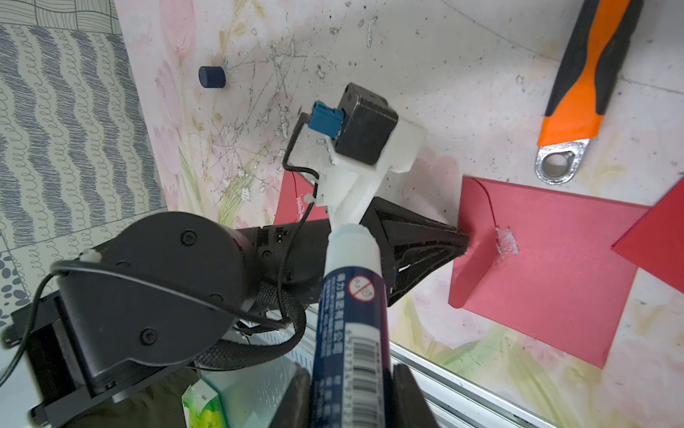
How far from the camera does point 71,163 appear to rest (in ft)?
1.982

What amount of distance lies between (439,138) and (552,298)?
137 millimetres

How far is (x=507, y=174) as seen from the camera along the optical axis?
0.213m

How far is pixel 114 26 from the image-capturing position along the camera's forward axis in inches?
24.41

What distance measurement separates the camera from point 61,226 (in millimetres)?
610

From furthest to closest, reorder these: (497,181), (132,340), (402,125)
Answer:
(497,181) > (402,125) > (132,340)

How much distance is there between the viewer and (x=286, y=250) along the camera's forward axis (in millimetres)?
203

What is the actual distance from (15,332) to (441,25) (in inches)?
12.25

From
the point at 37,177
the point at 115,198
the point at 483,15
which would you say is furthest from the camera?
the point at 115,198

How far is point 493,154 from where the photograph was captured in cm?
21.6

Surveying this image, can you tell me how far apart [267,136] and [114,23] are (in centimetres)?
51.2

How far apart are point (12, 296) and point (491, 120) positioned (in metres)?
0.830

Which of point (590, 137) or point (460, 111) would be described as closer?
point (590, 137)

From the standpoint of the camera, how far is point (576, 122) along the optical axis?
0.170 meters

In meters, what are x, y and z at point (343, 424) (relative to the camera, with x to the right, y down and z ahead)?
(0.000, 0.045, 0.071)

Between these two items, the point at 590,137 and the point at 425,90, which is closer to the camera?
the point at 590,137

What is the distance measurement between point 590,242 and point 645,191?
0.039 m

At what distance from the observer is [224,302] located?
0.440ft

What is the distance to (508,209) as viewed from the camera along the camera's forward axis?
220 millimetres

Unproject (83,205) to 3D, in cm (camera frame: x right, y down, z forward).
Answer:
(-52.5, -1.6, 62.8)

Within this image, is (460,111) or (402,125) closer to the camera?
(402,125)

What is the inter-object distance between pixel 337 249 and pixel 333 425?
5.4cm

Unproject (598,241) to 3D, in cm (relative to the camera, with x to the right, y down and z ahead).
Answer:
(16.2, 1.6, 19.0)
